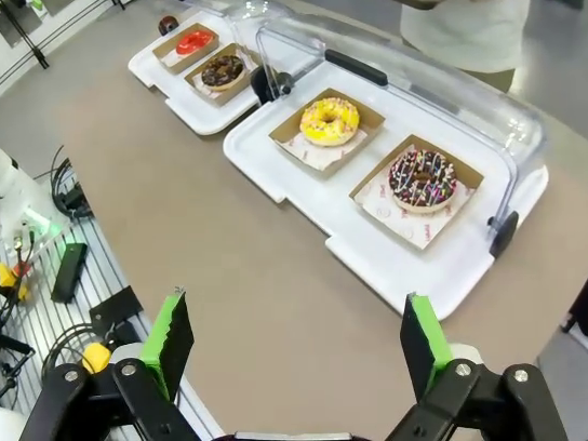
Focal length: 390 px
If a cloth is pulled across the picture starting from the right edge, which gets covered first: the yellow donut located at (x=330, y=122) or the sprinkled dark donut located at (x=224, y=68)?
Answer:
The yellow donut.
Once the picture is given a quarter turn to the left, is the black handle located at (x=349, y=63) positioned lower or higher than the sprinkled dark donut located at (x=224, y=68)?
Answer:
Higher.
